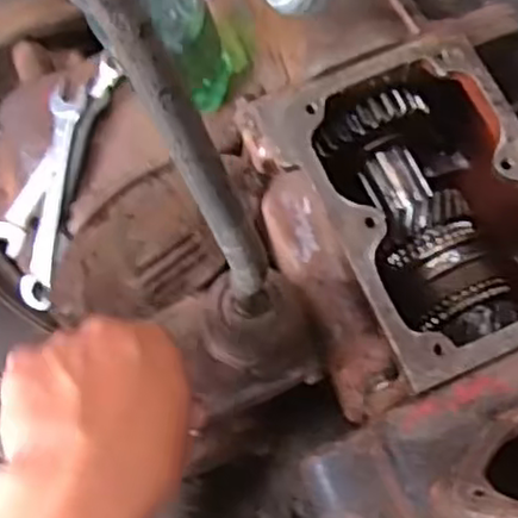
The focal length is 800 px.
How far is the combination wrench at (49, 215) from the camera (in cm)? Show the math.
Edge pixels: (71, 99), (36, 311)
Actual span parallel to the image plane: about 15.1 cm
Apparent span = sqrt((71 - 36)^2 + (311 - 99)^2) = 215 px
Distance = focal length * actual span / apparent span = 800 * 15.1 / 215 = 56.2 cm
